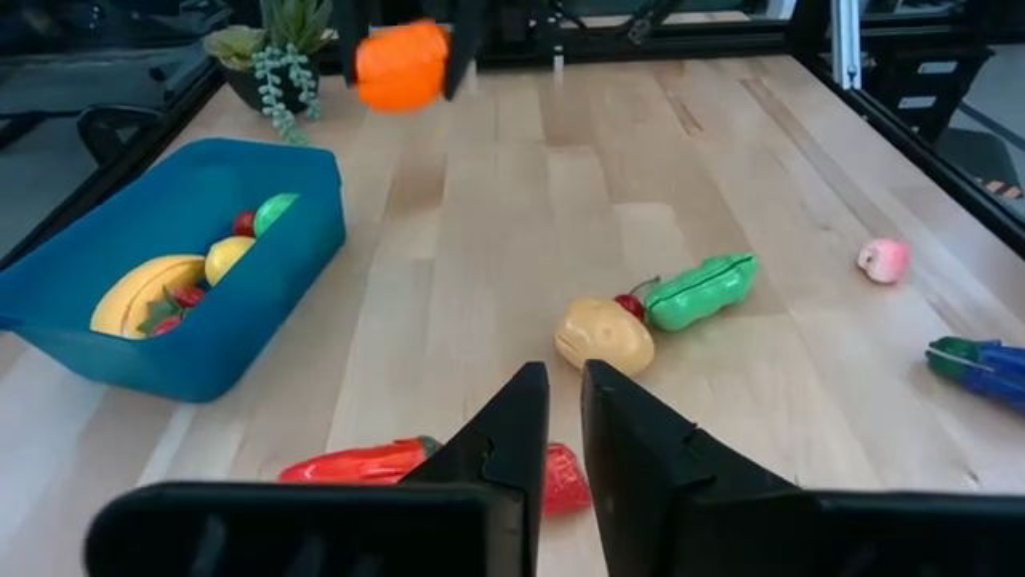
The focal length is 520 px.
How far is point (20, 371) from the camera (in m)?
0.318
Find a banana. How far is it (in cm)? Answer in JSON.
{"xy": [172, 271], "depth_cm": 33.8}
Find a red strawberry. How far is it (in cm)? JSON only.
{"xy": [567, 491], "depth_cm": 23.4}
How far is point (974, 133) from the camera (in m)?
2.071
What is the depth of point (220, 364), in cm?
28.8
